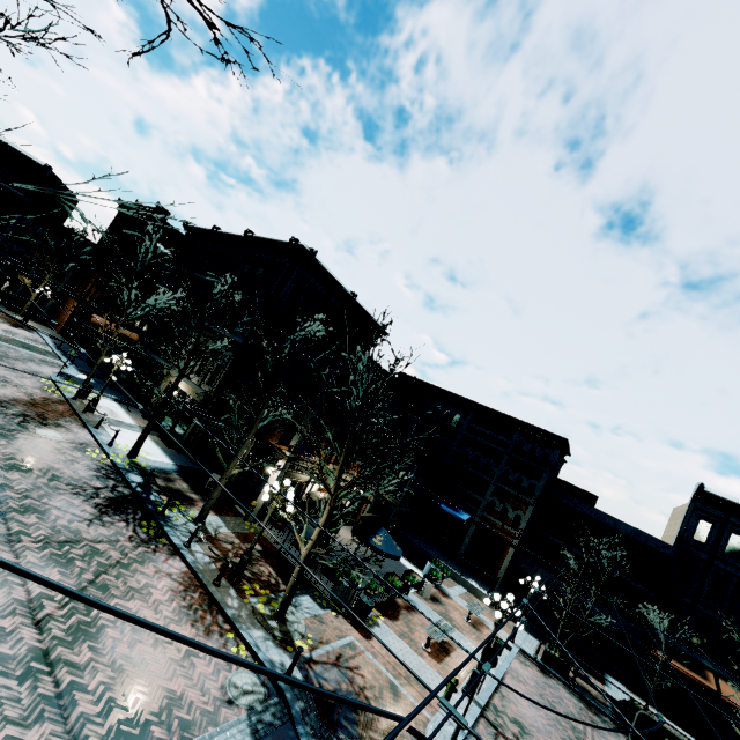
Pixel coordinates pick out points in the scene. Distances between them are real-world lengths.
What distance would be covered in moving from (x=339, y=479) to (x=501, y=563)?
20.9 m

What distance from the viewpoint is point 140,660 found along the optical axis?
316 inches

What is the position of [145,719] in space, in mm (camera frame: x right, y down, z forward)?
(-4226, 6573, 6953)

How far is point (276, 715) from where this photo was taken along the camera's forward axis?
8477 mm

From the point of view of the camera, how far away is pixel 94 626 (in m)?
8.27

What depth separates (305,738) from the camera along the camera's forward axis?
8.22 meters

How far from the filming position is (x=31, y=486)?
11844 mm

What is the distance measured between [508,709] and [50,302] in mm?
49803

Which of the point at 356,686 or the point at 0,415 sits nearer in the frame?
the point at 356,686

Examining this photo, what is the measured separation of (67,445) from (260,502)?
8.42 m

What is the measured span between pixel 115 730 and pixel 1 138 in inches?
2111

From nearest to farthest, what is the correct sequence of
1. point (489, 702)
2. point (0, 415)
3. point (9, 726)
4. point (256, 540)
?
point (9, 726) → point (256, 540) → point (489, 702) → point (0, 415)

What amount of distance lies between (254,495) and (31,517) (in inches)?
349

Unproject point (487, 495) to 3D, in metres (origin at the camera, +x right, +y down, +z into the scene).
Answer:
(9.01, 9.63, 28.39)

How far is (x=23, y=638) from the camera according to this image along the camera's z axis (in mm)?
7223

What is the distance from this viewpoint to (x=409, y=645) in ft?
46.5

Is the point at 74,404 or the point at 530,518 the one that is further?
the point at 530,518

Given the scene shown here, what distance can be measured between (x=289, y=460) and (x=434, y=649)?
32.3ft

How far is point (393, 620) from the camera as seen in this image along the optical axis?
15.5 metres

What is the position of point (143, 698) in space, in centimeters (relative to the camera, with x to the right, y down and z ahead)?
(-446, 649, 730)

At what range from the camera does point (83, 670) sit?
23.8ft

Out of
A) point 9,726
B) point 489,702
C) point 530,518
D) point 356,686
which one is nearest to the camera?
point 9,726

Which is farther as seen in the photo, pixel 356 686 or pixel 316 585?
pixel 316 585
